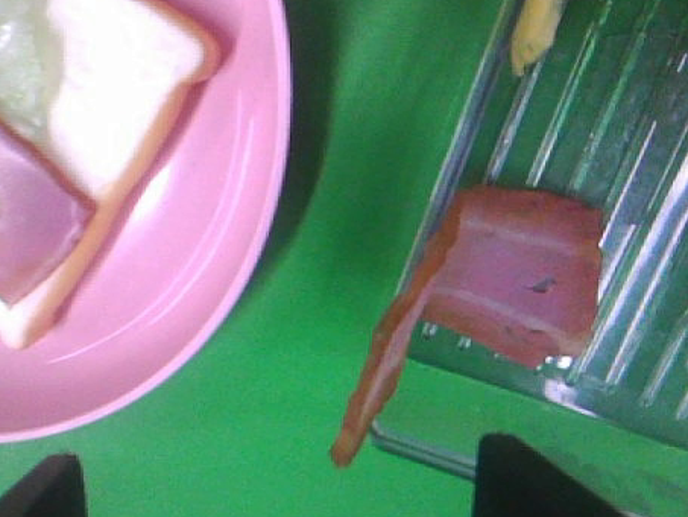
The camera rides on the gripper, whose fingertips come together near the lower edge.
Q1. move needed by the fingertips to reach the bread slice, gripper frame
[cm]
A1. 3.2 left, 6.1 up and 11.3 forward

